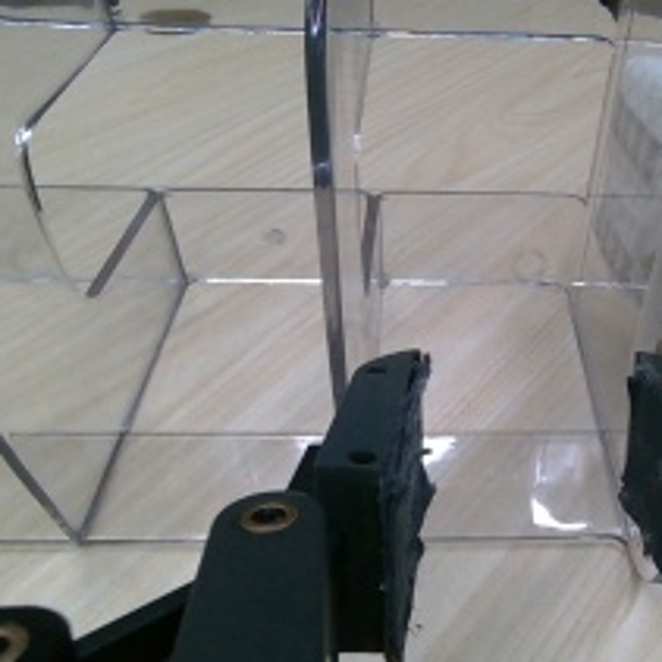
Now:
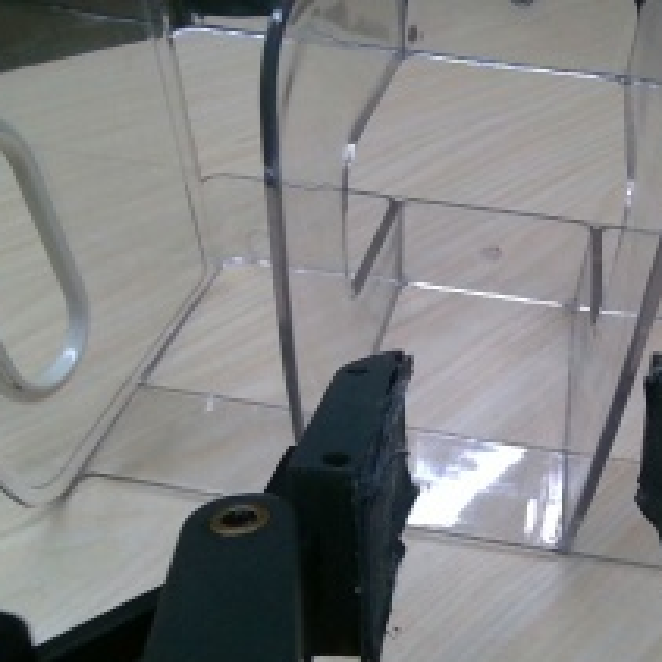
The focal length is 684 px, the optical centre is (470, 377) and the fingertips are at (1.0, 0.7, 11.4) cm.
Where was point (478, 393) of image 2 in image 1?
[265, 388]
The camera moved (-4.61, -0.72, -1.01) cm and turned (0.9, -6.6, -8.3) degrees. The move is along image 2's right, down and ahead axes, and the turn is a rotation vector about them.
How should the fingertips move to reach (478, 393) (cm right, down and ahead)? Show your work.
Same point in image 1: (265, 388)
Lens distortion: small
Corrected for the turn = (265, 388) rotated by (-0.9, 6.6, 8.3) degrees = (348, 375)
Disparity in x = 348 − 478 = -130 px
Pixels from centre = 348 − 470 = -122 px
Depth = (focal length × move right − pixels from centre × move ahead) ÷ disparity = (684 × (-4.61) − (-122) × (-1.01)) ÷ (-130) = (-3153.24 − 123.22) ÷ (-130) = -3276.46 ÷ (-130) = 25.2 cm
Right of the camera = (x − centre x) × depth ÷ focal length = (478 − 470) × 25.2 ÷ 684 = 0.3 cm
Down from the camera = (y − centre y) × depth ÷ focal length = (393 − 377) × 25.2 ÷ 684 = 0.6 cm
Offset = (right, down, depth) − fingertips = (0.3, 0.6, 25.2) − (1.0, 0.7, 11.4) = (-0.7, -0.1, 13.8) cm
If I closed now, would that point be between the fingertips? no
